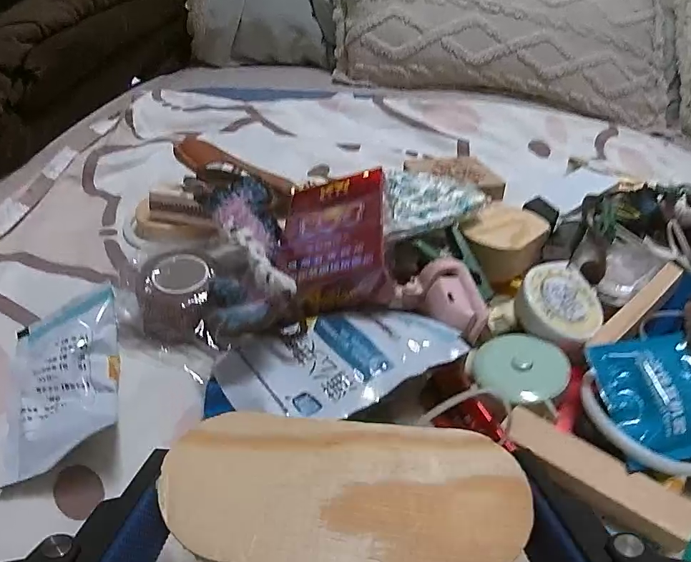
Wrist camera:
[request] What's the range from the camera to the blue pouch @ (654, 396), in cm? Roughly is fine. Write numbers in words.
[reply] fifteen centimetres
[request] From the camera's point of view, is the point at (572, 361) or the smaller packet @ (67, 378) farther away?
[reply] the point at (572, 361)
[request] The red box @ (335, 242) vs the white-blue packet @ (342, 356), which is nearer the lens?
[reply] the white-blue packet
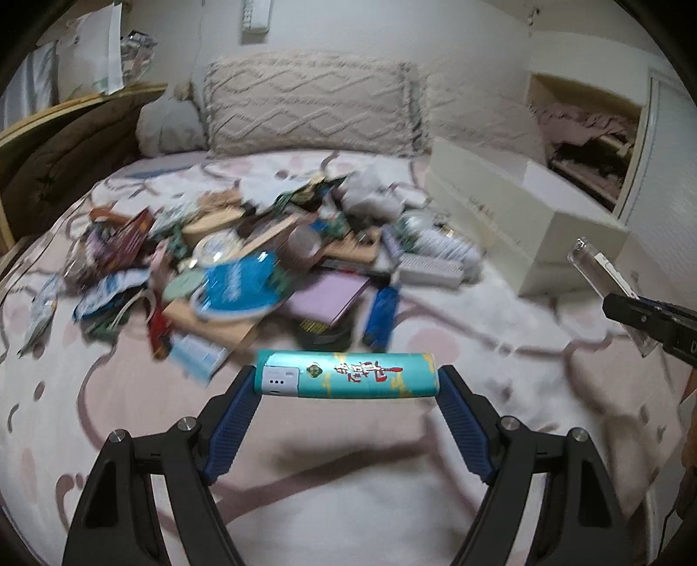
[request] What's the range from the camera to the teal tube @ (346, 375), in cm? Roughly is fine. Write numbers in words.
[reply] eleven centimetres
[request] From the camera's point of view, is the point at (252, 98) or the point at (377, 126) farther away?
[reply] the point at (377, 126)
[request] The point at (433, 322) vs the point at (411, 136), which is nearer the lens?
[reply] the point at (433, 322)
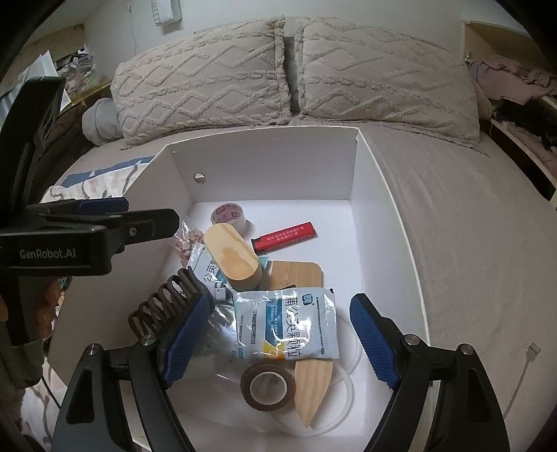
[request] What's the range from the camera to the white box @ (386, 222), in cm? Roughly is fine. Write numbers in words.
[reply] fifteen centimetres
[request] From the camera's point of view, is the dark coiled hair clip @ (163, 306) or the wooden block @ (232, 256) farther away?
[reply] the wooden block
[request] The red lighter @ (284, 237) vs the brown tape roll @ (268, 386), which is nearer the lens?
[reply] the brown tape roll
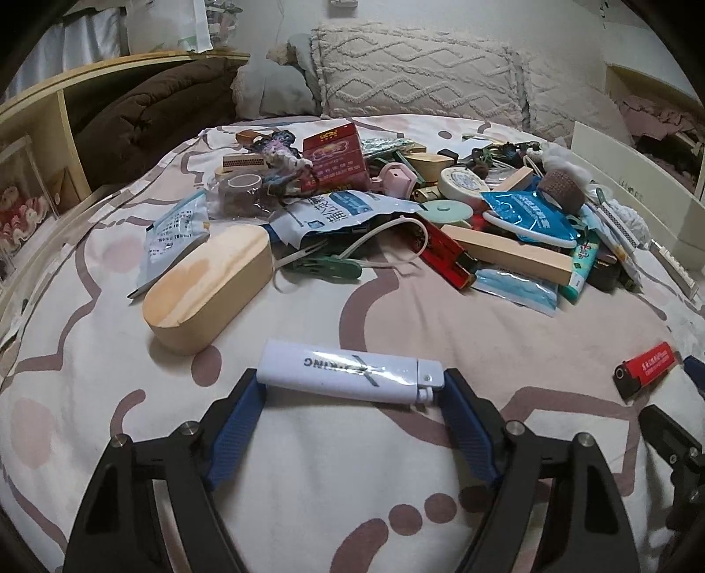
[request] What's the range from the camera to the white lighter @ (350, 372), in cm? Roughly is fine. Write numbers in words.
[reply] ten centimetres
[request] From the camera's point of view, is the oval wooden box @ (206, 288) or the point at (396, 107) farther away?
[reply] the point at (396, 107)
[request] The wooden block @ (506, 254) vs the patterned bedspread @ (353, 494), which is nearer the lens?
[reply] the patterned bedspread
